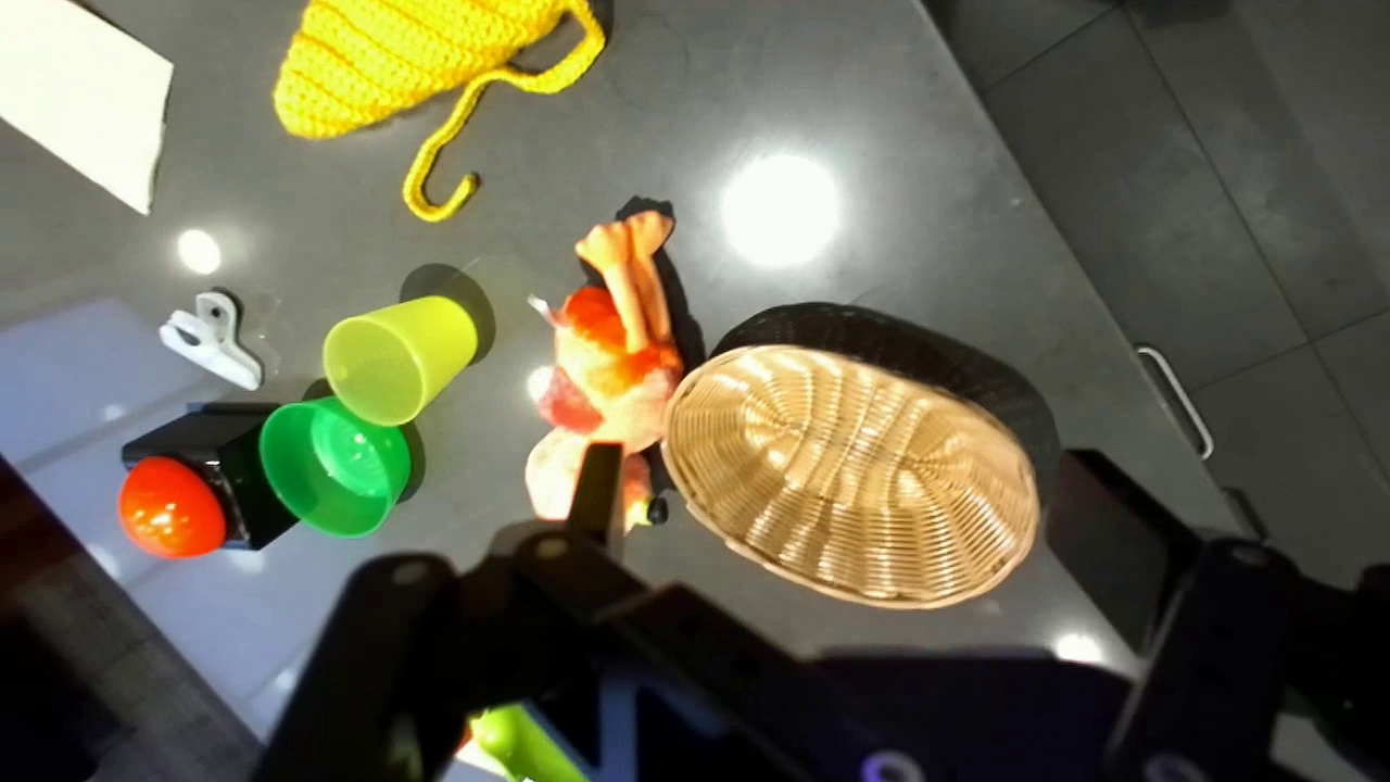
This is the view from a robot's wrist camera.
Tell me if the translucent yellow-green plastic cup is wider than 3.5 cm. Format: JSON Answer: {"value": true}
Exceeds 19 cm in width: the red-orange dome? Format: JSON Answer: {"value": false}
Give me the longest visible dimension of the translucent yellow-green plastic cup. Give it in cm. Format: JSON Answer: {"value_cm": 9.9}
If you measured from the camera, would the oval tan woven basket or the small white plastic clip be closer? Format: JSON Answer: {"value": "oval tan woven basket"}
